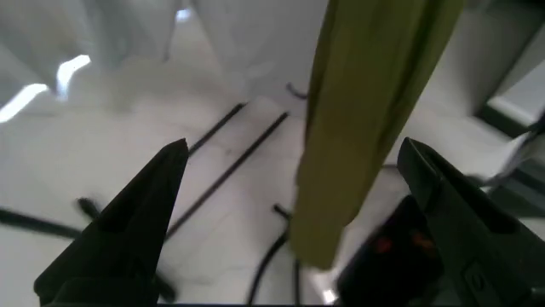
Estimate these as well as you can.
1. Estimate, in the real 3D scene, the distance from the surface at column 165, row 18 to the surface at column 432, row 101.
95.0 cm
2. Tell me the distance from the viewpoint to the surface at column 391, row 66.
21.7 cm
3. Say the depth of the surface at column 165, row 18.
42.8 cm
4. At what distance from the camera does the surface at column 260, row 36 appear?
53.4 cm
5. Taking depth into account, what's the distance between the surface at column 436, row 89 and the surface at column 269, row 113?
63.9 cm
